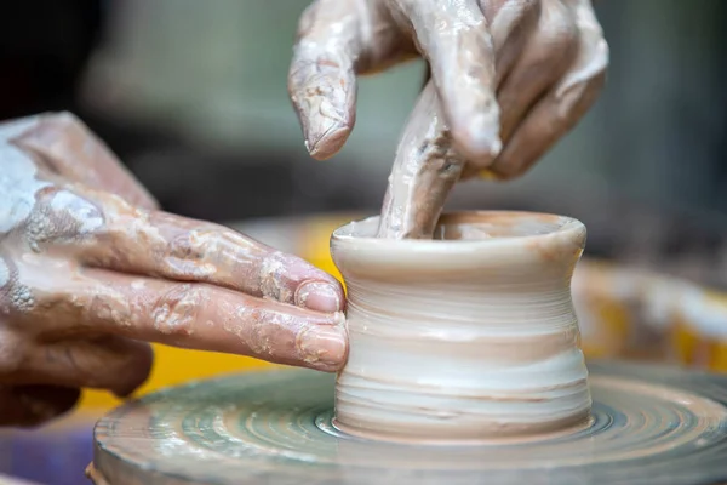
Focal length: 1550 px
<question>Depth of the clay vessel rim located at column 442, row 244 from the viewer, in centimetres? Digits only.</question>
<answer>48.5</answer>
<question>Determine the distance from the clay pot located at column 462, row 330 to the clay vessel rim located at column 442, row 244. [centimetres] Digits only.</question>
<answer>2.9</answer>
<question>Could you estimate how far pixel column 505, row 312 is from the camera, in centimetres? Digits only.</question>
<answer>49.6</answer>
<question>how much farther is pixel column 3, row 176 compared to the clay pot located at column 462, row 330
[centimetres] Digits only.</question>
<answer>9.2</answer>
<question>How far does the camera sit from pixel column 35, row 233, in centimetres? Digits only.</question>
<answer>56.6</answer>
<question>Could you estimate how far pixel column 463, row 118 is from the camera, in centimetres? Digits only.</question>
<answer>47.7</answer>
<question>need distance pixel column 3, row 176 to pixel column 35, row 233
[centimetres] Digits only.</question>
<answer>3.4</answer>
